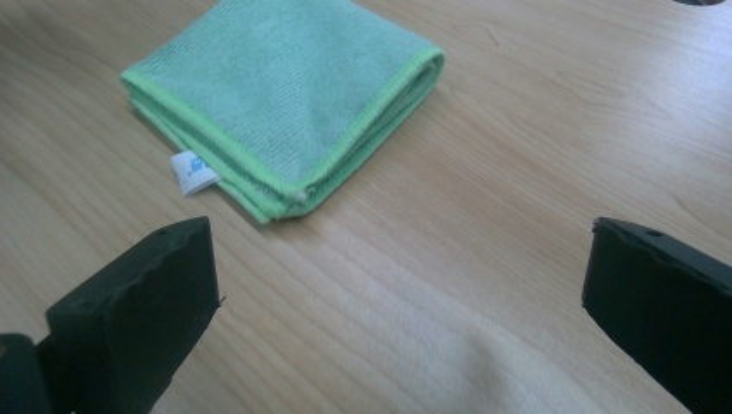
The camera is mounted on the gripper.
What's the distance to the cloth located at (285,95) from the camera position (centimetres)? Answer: 18.4 cm
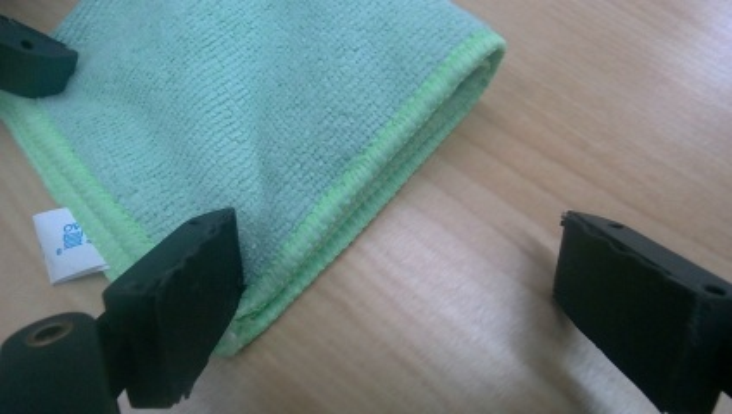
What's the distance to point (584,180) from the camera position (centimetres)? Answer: 11.4 cm
